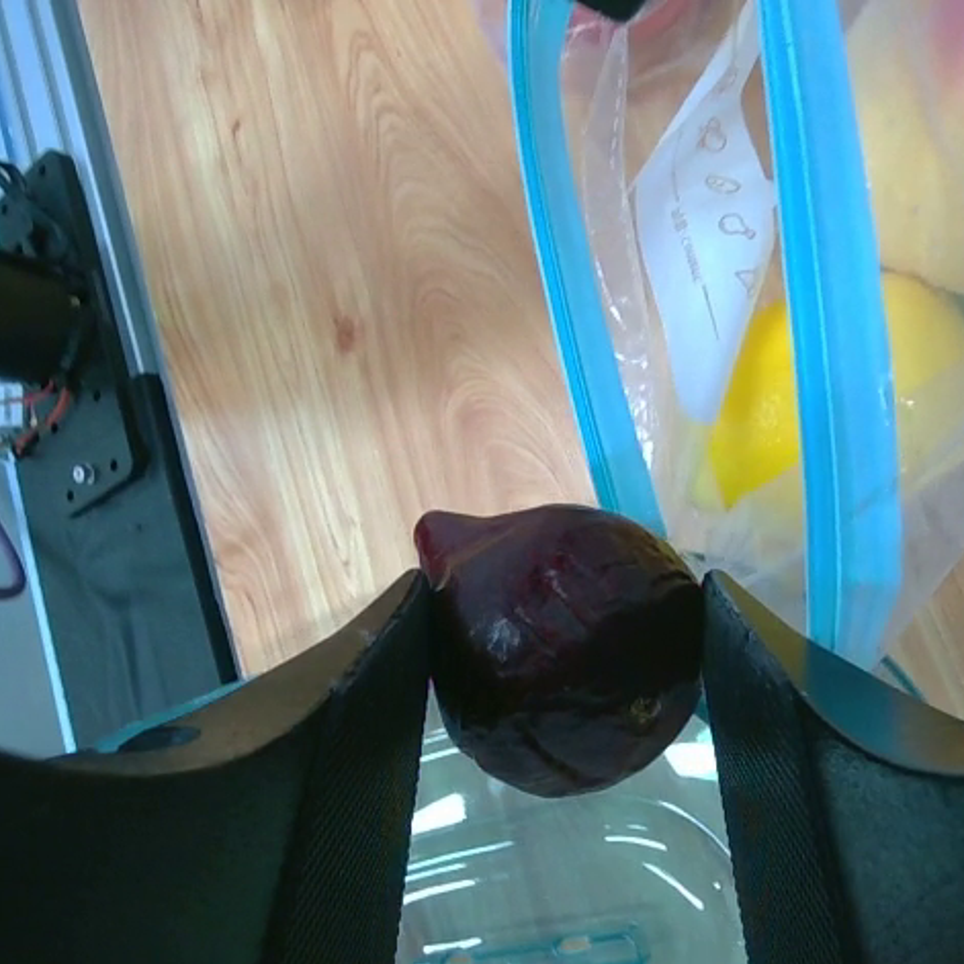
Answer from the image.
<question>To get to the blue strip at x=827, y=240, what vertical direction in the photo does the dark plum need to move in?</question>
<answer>up</answer>
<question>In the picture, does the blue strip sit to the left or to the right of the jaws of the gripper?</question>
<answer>right</answer>
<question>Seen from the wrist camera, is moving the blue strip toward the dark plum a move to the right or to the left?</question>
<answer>left</answer>
